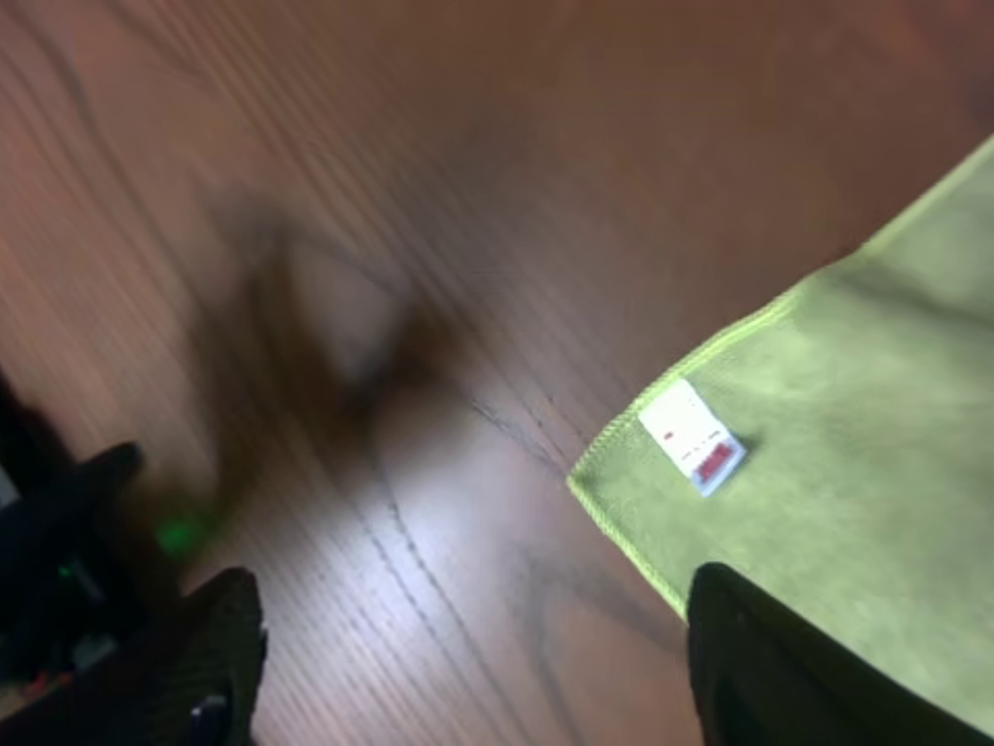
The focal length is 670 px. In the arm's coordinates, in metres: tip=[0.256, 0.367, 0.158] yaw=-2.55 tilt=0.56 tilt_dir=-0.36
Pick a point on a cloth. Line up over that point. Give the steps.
Cloth: at (920, 390)
Spot straight below the gripper: (621, 473)
Error right in the picture ≈ 0.096 m
Error up in the picture ≈ 0.032 m
Picture right, in the arm's axes = (cos(yaw), sin(yaw)) = (cos(-2.55), sin(-2.55)) = (-0.830, -0.558)
Picture up, in the arm's axes = (-sin(yaw), cos(yaw)) = (0.558, -0.830)
Move = error right × picture right + error up × picture up = 0.096 × (-0.830, -0.558) + 0.032 × (0.558, -0.830) = (-0.062, -0.080) m
New position = tip + move = (0.256, 0.367) + (-0.062, -0.080) = (0.194, 0.287) m
Distance to move = √((-0.062)² + (-0.080)²) = 0.101 m
Lined up to begin with (within 0.02 m)? 0.101 ≥ 0.02, so no
